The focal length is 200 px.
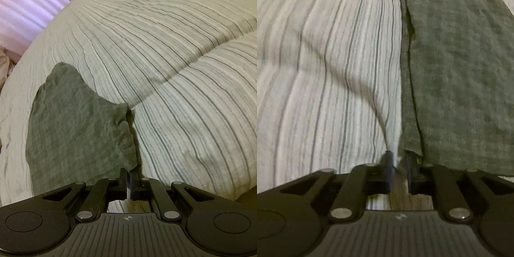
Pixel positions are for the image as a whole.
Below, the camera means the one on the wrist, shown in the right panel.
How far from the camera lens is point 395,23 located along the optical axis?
0.21 m

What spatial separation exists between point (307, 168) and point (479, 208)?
0.402 feet

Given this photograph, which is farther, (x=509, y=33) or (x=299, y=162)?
(x=509, y=33)

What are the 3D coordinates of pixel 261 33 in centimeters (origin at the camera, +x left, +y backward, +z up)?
(13.5, -16.8, 9.6)

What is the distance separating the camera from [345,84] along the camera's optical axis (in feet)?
0.57

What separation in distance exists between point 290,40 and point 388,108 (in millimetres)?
122

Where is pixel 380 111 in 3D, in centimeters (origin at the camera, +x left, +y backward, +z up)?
(0.4, -17.3, 1.4)

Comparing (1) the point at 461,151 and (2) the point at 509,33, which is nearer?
(1) the point at 461,151

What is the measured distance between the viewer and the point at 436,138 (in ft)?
0.53

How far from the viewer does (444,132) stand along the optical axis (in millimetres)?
166

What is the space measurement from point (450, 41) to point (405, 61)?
0.06 metres

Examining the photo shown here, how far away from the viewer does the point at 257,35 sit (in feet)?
0.55

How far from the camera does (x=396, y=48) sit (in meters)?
0.20

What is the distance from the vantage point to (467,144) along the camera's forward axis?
0.17 meters

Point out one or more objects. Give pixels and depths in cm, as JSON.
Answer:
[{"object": "grey garment", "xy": [472, 75], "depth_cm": 18.6}, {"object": "striped bedspread", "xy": [283, 56], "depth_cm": 16.9}]

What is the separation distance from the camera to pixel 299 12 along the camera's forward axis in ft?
0.61

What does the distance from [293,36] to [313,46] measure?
27 millimetres
